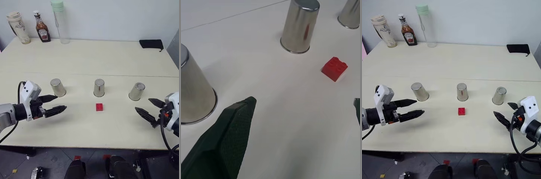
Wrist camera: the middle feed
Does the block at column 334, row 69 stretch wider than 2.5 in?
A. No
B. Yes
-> A
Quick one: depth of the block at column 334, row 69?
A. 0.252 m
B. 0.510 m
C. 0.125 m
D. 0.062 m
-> A
